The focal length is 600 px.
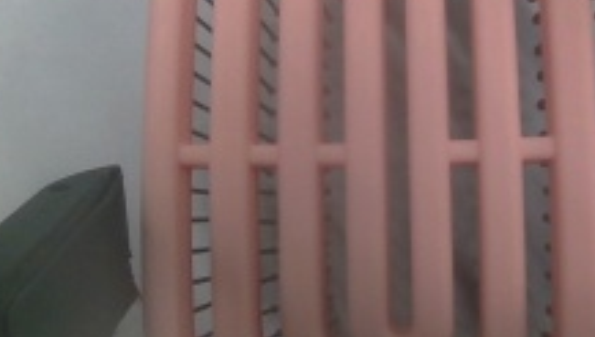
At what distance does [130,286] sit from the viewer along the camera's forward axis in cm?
9.7

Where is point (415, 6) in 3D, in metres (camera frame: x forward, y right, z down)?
(0.082, 0.016, -0.022)

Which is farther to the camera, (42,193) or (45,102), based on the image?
(45,102)

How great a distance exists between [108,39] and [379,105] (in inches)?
2.82

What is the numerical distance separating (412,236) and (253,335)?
0.088ft

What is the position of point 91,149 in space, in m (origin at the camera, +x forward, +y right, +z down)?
(0.126, -0.043, -0.004)

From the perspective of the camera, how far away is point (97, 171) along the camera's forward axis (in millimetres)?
93

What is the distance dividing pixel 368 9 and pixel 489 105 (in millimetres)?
21

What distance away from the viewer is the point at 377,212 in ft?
0.260

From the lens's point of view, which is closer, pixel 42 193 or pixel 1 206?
pixel 42 193

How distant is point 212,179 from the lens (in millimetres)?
82

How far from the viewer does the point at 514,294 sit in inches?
3.07

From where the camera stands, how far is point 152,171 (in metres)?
0.084

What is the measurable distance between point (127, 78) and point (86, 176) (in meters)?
0.040

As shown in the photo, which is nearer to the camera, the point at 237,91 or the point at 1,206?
the point at 237,91

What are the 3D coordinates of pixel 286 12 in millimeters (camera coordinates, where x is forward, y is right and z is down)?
(81, -1, -21)

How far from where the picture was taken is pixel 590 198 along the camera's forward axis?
0.252 feet

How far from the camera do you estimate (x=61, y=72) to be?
0.419 feet

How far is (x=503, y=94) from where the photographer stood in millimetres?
81

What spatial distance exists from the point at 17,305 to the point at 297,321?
0.037m

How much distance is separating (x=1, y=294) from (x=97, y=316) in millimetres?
22
